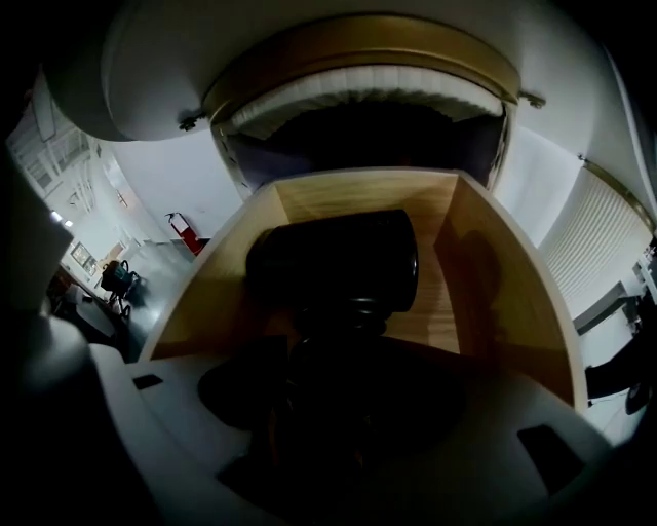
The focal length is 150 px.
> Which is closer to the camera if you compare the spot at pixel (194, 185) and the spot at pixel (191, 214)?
spot at pixel (194, 185)
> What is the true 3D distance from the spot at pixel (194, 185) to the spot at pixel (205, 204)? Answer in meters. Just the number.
0.149
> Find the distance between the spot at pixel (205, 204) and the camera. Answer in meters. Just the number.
0.838
